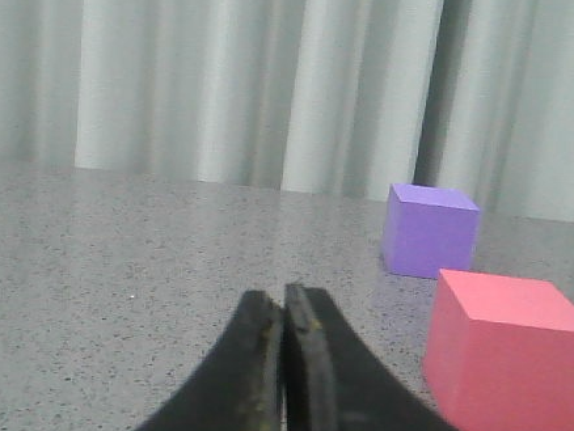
Tell me which of the point at 439,342 and the point at 536,104 sits nearer to the lens.
A. the point at 536,104 B. the point at 439,342
Answer:
B.
What is the direct line distance between the point at 439,342 and the point at 536,104?
A. 19 in B. 197 in C. 41 in D. 90 in
Answer:
A.
How far from the camera would you say the point at 70,96 is?
A. 47 in B. 28 in C. 79 in
Answer:
B.
